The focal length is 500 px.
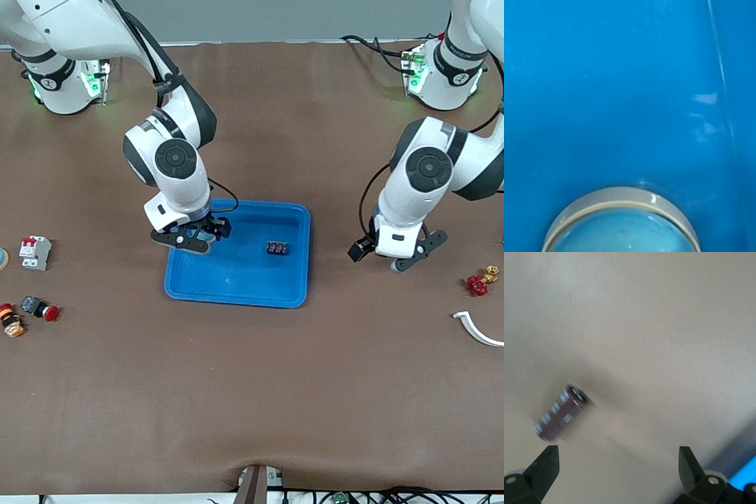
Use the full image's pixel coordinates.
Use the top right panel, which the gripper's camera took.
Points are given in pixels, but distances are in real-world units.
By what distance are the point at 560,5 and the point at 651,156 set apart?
67 millimetres

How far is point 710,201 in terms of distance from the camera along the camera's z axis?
20.0 centimetres

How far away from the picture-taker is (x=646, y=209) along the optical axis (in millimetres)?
187

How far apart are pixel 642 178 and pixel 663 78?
4.0 centimetres

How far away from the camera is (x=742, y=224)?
202 millimetres

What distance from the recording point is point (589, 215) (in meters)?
0.186

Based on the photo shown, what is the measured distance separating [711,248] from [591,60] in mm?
90

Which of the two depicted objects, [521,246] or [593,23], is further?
[521,246]

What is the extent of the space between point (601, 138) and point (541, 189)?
32 mm

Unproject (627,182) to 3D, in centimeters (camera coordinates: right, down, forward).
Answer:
(-0.1, 2.2, 19.8)

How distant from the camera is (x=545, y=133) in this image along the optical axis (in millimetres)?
193

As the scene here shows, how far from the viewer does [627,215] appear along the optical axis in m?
0.182

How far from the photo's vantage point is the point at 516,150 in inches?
7.66

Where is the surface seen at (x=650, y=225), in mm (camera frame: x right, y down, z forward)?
(7, 35, 179)

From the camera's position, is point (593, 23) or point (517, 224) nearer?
point (593, 23)

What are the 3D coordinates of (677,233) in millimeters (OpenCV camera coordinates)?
(17, 39, 184)

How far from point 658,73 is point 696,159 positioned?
3.7 centimetres

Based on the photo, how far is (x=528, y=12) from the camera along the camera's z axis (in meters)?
0.181

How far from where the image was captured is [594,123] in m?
0.192
